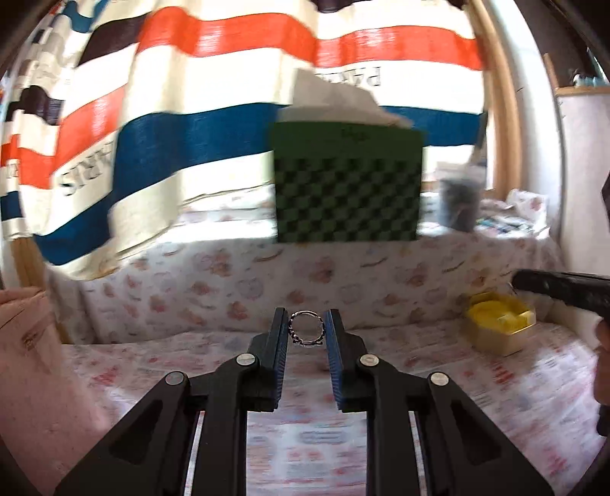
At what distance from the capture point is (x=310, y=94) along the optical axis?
0.774ft

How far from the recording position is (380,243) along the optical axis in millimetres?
278

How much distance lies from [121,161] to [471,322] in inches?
17.54

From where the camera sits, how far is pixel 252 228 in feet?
1.007

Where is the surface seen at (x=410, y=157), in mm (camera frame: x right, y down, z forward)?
(115, -105, 219)

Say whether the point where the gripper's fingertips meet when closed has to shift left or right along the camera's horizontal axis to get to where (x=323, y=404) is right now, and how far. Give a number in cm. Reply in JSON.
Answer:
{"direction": "right", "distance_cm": 2.0}

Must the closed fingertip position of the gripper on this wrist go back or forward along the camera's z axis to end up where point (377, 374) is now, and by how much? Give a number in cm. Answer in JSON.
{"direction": "back", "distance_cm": 6.1}

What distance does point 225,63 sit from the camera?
7.62 inches

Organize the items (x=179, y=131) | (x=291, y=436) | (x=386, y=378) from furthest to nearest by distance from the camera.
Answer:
(x=179, y=131), (x=291, y=436), (x=386, y=378)

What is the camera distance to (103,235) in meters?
0.232

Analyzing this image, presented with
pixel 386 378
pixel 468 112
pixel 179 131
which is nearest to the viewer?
pixel 386 378

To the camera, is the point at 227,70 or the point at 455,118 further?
the point at 455,118

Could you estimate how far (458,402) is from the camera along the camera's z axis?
0.051 meters

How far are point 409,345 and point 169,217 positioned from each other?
321 mm

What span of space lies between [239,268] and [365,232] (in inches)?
6.26

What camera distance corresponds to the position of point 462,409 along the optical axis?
0.048m

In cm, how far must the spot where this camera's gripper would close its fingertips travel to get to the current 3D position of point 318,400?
13.6

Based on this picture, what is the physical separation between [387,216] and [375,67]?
237mm

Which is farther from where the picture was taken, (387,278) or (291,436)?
(387,278)

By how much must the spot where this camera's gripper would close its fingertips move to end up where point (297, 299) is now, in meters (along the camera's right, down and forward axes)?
(-0.007, 0.024, 0.171)

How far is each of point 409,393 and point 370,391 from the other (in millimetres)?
14

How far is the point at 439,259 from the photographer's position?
0.287 meters

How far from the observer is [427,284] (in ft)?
0.981

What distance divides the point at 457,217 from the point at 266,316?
1.027 ft

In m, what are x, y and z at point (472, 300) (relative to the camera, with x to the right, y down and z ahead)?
(0.278, 0.076, 0.306)

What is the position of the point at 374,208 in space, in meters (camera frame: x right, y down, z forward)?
(0.076, -0.050, 0.240)

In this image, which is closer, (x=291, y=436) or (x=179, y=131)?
(x=291, y=436)
